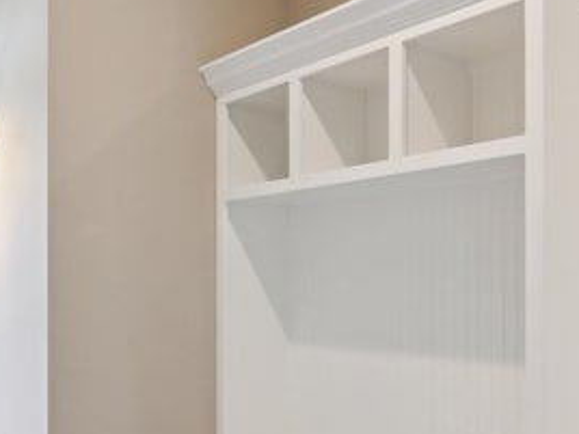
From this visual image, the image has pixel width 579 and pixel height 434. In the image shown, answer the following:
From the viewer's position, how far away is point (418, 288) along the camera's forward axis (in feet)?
7.18

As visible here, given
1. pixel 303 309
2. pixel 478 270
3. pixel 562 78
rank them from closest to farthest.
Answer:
pixel 562 78 < pixel 478 270 < pixel 303 309

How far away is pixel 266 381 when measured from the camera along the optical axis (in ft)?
8.12

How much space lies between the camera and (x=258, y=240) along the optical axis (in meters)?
2.51

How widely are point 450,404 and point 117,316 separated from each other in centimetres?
102

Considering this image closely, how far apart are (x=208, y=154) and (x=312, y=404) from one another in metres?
0.93

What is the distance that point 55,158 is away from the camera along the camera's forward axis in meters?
2.12

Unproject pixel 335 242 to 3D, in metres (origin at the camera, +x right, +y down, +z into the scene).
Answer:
(0.15, 0.09, 2.43)

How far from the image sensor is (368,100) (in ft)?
7.81

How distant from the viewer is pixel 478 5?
174 cm

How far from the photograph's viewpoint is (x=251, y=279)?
248cm

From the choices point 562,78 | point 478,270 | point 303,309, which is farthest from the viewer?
point 303,309

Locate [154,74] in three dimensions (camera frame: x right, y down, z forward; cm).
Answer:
(-44, -46, 236)

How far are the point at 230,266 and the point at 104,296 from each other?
45 cm

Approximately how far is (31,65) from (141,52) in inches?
13.7

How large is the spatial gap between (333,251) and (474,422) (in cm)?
72

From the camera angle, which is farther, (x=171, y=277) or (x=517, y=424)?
(x=171, y=277)

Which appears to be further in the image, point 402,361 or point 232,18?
point 232,18

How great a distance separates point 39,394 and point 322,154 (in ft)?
3.65

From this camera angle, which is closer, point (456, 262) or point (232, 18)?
point (456, 262)

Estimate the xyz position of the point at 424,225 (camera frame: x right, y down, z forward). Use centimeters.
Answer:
(39, 3, 219)

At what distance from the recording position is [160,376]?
7.47ft

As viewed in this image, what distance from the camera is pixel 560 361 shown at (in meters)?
1.60
